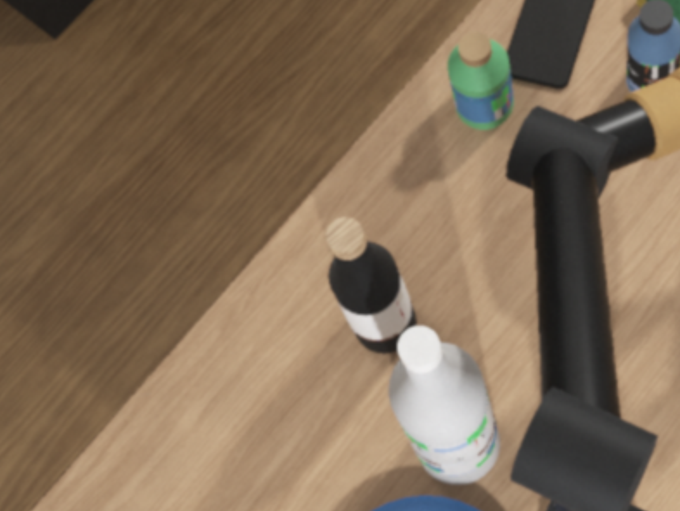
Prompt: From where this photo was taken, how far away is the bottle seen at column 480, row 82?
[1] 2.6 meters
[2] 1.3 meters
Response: 2

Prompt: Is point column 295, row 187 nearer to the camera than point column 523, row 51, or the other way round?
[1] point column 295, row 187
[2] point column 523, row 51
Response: 2

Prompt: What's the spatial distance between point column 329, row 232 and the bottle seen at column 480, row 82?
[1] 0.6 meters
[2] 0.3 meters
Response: 2

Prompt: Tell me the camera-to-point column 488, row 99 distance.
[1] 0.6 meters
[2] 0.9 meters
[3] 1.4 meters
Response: 3

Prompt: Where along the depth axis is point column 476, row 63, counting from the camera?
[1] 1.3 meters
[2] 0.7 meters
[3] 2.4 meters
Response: 1

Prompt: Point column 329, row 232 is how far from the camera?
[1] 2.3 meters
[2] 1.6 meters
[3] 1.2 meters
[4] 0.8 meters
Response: 3

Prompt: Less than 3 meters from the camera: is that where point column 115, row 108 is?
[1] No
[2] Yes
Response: 2

